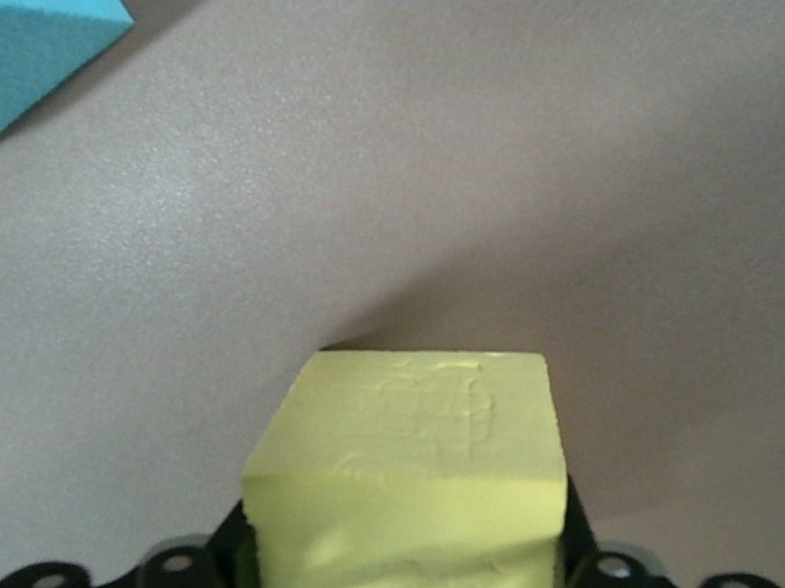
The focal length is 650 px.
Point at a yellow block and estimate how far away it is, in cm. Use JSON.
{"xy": [404, 483], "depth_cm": 12.4}
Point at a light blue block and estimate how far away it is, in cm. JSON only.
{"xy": [15, 7], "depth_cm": 11.6}
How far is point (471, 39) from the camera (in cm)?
15.2
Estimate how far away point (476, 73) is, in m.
0.154
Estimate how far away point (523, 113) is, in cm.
15.6
